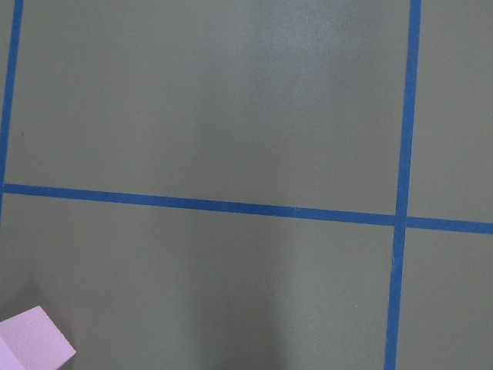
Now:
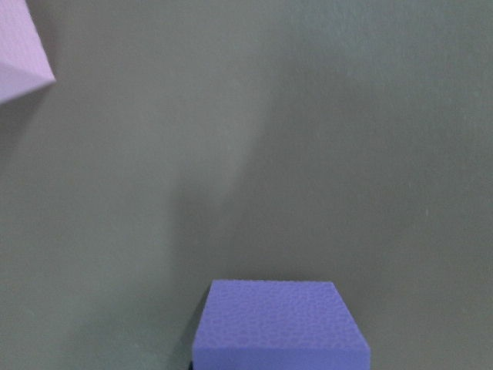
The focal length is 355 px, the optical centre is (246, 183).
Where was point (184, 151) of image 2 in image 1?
[135, 344]
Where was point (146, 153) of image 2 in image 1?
[116, 351]
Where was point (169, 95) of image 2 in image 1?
[117, 317]
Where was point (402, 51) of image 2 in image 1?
[223, 253]
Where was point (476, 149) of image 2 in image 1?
[282, 289]
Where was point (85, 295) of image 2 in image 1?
out of view
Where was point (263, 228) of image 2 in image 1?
out of view
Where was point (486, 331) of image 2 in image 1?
out of view
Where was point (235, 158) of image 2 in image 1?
[161, 338]
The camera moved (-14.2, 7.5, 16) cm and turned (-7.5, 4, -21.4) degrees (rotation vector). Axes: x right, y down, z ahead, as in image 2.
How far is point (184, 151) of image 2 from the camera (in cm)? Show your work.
In image 1: (135, 344)
Lens distortion: small
Without the rotation = (135, 344) rotated by (7.5, -4, 21.4) degrees = (70, 241)
Disparity in x = 70 - 184 = -114 px
Pixels from centre = 70 - 246 = -176 px
Depth = (focal length * move right - pixels from centre * move ahead) / disparity = (355 * (-14.2) - (-176) * 16) / (-114) = (-5041 - (-2816)) / (-114) = -2225 / (-114) = 19.5 cm
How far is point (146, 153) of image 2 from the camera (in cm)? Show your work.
In image 1: (116, 351)
Lens distortion: small
Without the rotation = (116, 351) rotated by (7.5, -4, 21.4) degrees = (50, 241)
Disparity in x = 50 - 146 = -96 px
Pixels from centre = 50 - 246 = -196 px
Depth = (focal length * move right - pixels from centre * move ahead) / disparity = (355 * (-14.2) - (-196) * 16) / (-96) = (-5041 - (-3136)) / (-96) = -1905 / (-96) = 19.8 cm
